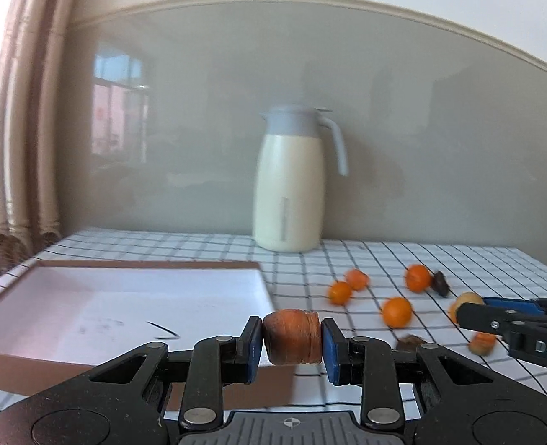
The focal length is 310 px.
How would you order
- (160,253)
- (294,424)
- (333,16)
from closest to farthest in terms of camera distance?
1. (294,424)
2. (160,253)
3. (333,16)

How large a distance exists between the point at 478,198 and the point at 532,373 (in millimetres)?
563

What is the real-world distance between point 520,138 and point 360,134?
47.9 cm

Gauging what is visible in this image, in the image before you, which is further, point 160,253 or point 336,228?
point 336,228

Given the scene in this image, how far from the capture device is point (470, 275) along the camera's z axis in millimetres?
512

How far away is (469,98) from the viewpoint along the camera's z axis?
629 millimetres

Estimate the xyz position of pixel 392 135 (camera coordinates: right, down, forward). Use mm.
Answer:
(268, -203, 662)

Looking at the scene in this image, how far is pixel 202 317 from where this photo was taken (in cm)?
35.6

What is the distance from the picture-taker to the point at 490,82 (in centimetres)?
61.3

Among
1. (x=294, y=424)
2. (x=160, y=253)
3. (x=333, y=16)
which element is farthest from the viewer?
(x=333, y=16)

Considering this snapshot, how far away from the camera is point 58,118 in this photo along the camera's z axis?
665 mm

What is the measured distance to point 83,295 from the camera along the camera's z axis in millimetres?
370

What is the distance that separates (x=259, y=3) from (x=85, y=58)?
1.523 ft

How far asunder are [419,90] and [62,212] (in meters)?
0.958

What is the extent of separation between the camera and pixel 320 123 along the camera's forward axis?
0.576m

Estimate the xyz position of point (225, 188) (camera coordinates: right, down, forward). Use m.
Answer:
(-0.107, -0.076, 0.698)

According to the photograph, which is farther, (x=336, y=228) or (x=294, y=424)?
(x=336, y=228)

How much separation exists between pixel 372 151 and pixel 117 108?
0.614 metres

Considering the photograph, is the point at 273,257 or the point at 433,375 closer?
the point at 433,375

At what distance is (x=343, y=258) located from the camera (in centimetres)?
58.2

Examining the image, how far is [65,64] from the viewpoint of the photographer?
2.081ft

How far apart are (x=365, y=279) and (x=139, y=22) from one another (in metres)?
0.775

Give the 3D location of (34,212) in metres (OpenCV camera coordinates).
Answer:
(-0.604, -0.042, 0.622)
